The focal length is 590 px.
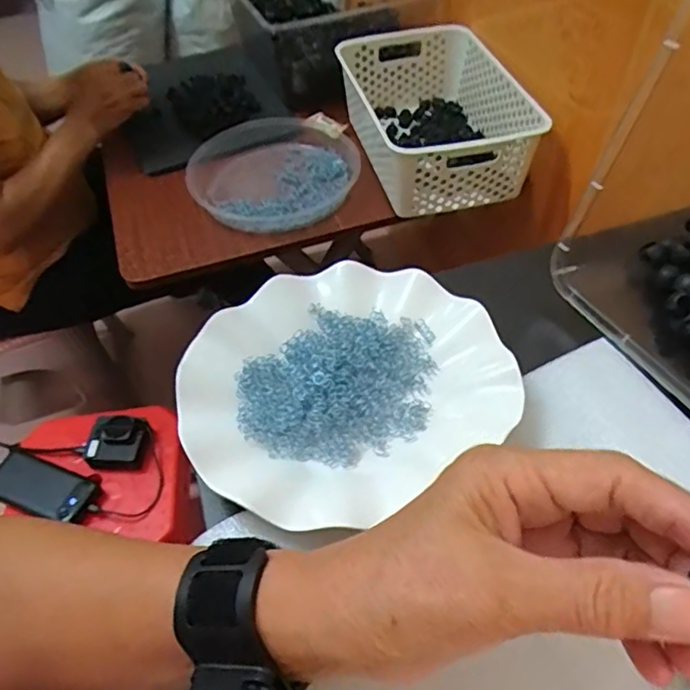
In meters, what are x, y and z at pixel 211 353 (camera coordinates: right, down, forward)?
(-0.081, 0.005, 0.358)

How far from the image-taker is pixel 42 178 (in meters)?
0.794

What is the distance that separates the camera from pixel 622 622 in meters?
0.170

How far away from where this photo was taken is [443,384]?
0.343m

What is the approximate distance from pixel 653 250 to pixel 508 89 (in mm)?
500

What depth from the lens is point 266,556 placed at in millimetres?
228

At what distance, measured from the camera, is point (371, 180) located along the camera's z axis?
2.607 ft

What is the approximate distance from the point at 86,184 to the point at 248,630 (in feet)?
2.527

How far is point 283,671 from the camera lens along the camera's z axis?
8.55 inches

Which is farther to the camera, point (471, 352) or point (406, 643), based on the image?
point (471, 352)

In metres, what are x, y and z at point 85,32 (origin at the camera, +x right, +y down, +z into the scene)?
(-0.641, -0.770, 1.457)

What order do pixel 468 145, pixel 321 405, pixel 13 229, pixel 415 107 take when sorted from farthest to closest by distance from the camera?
pixel 415 107 → pixel 13 229 → pixel 468 145 → pixel 321 405

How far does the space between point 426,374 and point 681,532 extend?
183 mm

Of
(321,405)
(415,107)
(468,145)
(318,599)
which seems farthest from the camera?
(415,107)

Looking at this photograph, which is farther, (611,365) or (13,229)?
(13,229)

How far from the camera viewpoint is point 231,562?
0.227m

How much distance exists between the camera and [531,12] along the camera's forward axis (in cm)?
96.9

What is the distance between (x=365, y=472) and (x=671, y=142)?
61.9 centimetres

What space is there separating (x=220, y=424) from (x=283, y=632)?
0.445ft

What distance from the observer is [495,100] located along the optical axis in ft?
2.761

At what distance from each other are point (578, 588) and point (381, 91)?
2.935 ft

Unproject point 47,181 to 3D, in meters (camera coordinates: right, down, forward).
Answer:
(-0.403, -0.221, 0.799)

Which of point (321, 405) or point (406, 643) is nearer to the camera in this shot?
point (406, 643)
